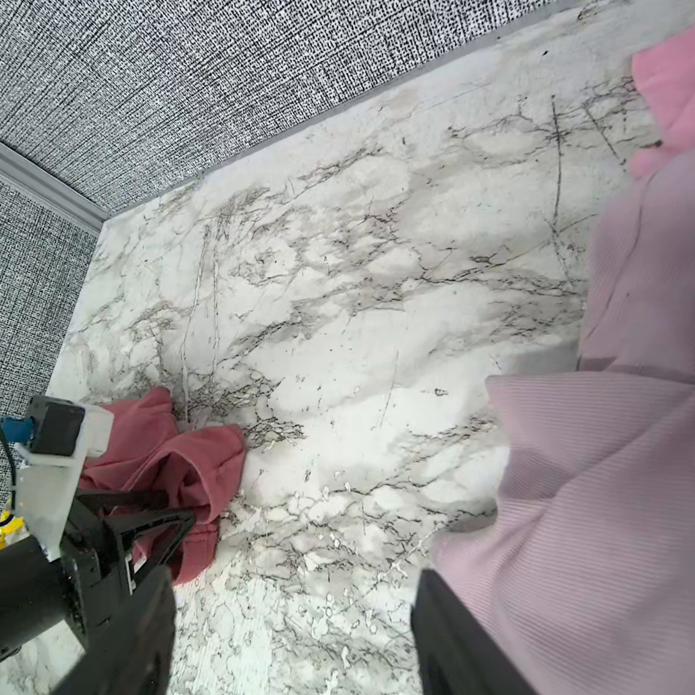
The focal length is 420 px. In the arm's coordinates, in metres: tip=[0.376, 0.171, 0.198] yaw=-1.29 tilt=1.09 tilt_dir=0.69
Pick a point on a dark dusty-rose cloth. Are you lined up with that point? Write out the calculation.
Dark dusty-rose cloth: pixel (684, 576)
Spot straight below the gripper: (484, 591)
Offset right in the picture ≈ 0.074 m
Offset up in the picture ≈ 0.004 m
Picture right, in the arm's axes = (cos(yaw), sin(yaw)) = (cos(-1.29), sin(-1.29)) = (0.277, -0.961)
Picture up, in the arm's axes = (-sin(yaw), cos(yaw)) = (0.961, 0.277)
Move = offset right × picture right + offset up × picture up = 0.074 × (0.277, -0.961) + 0.004 × (0.961, 0.277) = (0.024, -0.070) m
Target = tip + move = (0.376, 0.171) + (0.024, -0.070) = (0.400, 0.101) m
Length of the move = √(0.024² + (-0.070)²) = 0.074 m
Lined up (within 0.02 m)? 0.074 ≥ 0.02, so no
